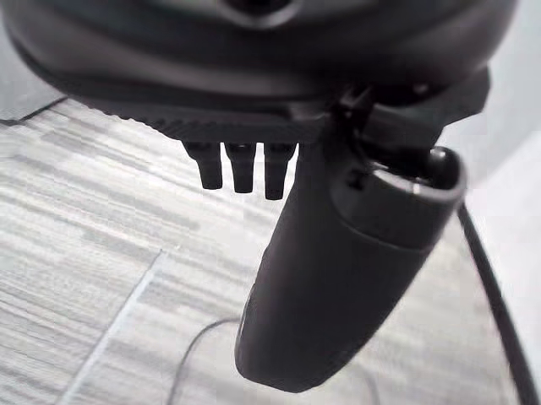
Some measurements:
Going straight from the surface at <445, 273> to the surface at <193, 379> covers 95 cm.
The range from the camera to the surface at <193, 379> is 51 cm.
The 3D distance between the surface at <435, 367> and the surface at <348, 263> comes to 89 cm.
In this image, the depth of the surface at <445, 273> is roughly 98 cm.
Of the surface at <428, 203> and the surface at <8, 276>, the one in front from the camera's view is the surface at <428, 203>.
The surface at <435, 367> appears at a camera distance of 71 cm.
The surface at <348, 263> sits 6 cm from the camera.
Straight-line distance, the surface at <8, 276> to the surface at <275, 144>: 70 cm.
